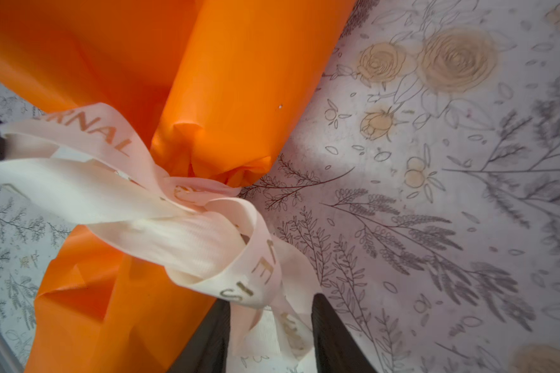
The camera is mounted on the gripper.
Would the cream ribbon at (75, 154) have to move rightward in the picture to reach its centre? yes
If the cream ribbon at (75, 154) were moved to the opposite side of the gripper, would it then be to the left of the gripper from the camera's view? no
